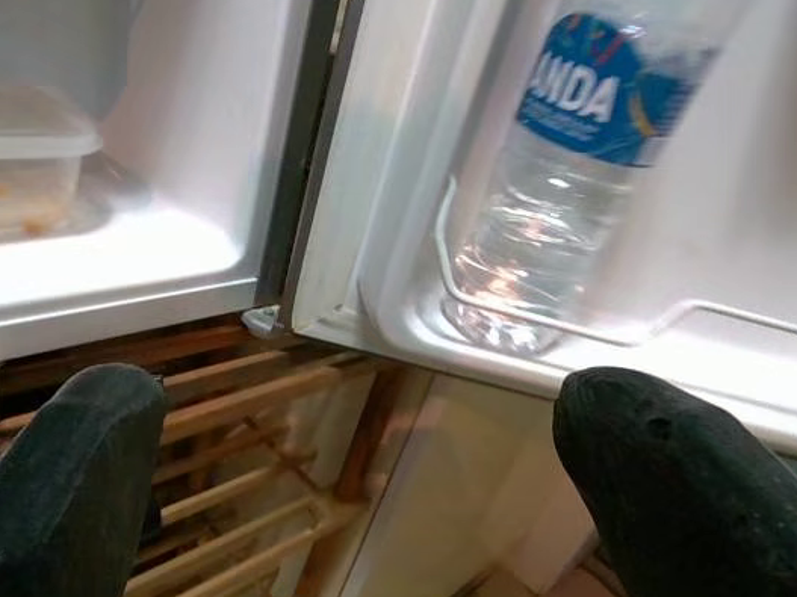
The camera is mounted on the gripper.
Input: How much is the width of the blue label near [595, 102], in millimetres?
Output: About 57 mm.
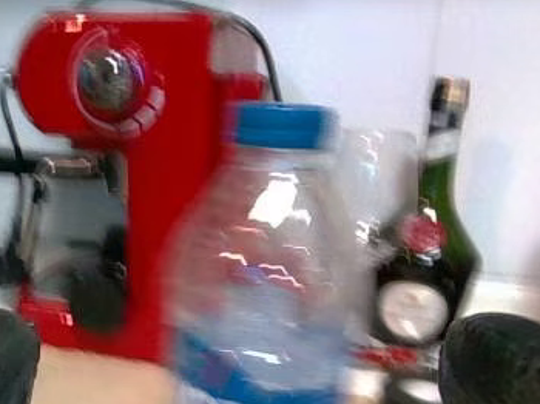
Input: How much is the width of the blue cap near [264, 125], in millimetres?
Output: About 12 mm.
